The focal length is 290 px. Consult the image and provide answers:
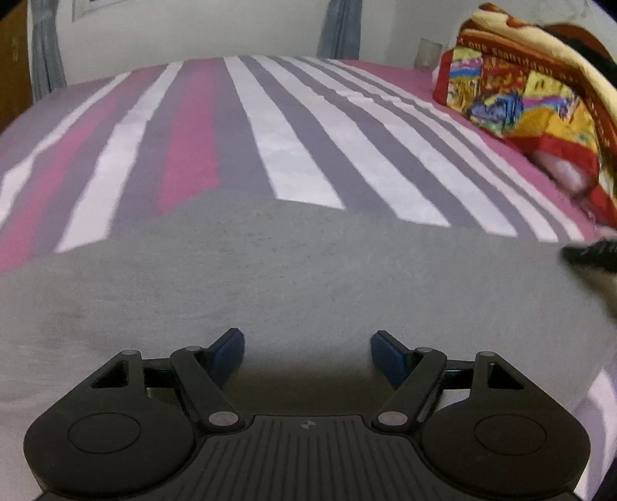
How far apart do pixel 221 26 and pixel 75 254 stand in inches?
69.37

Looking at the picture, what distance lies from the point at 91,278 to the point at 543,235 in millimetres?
461

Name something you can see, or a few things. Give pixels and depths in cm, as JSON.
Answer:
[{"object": "sheet", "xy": [293, 135], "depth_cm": 32.9}, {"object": "crumpled multicoloured blanket", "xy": [521, 89], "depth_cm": 45.7}]

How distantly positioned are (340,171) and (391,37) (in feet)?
6.684

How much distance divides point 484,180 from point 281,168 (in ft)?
0.920

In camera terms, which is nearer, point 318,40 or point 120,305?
point 120,305

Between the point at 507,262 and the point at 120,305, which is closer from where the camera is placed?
the point at 120,305

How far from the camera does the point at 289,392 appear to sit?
129 millimetres

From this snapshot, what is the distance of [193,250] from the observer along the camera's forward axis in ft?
0.585

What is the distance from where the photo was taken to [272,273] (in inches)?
6.91

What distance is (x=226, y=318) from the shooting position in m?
0.151

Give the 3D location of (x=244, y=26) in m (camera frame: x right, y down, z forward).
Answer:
(-0.383, -1.424, 1.239)

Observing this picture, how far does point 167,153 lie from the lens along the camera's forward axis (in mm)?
273

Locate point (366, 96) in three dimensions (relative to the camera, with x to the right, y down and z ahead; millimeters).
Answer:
(123, -355, 525)

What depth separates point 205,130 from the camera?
31.9 cm

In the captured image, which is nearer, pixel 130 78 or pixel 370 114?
pixel 370 114

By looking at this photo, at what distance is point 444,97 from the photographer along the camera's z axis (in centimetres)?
66.8

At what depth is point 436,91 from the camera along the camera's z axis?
0.694 metres
